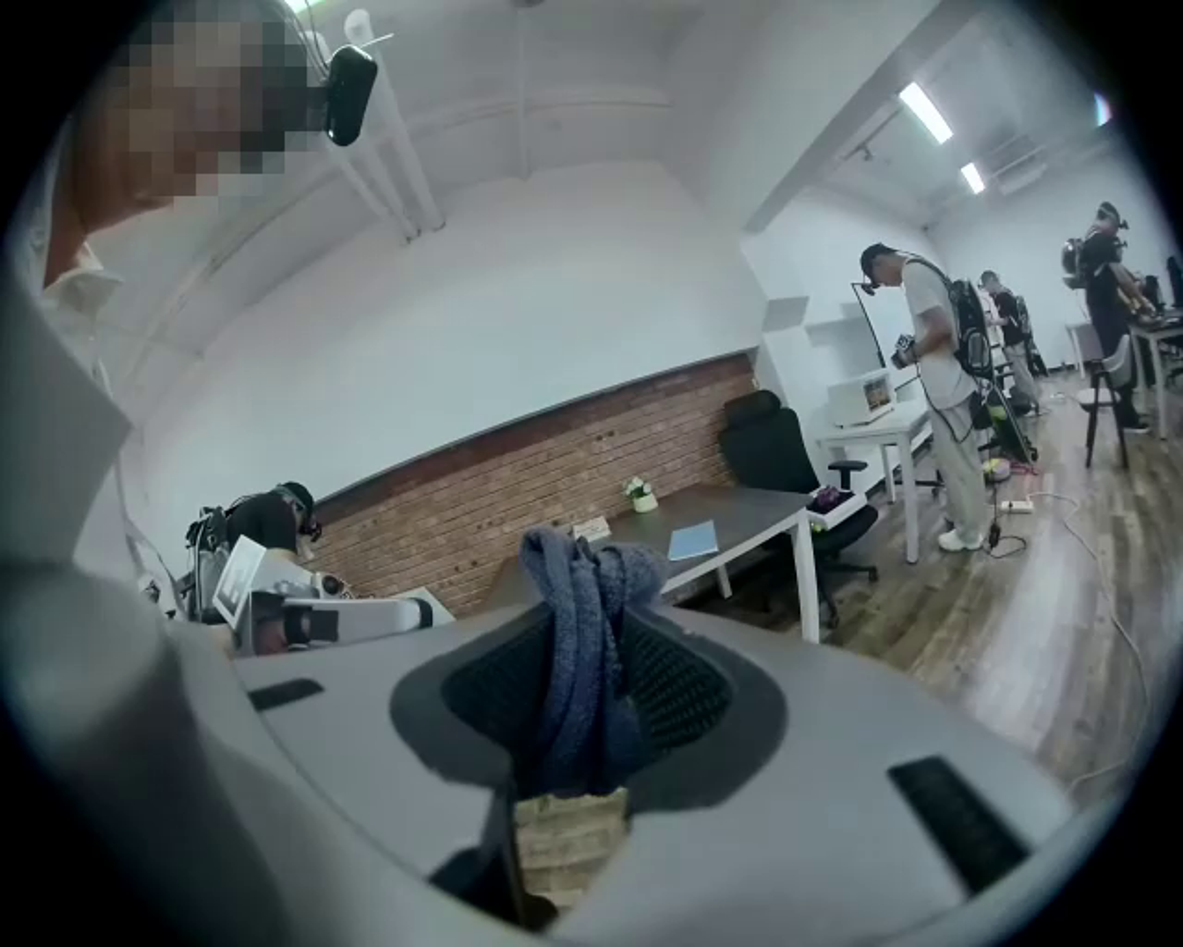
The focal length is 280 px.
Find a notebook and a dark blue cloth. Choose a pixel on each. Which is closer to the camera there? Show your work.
Notebook: pixel (694, 542), depth ~ 82.1 cm
Dark blue cloth: pixel (583, 639), depth ~ 9.5 cm
Comparison: 9.5 < 82.1
Closer: dark blue cloth
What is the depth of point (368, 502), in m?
1.366
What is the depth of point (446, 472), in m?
1.422
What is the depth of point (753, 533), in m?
0.752
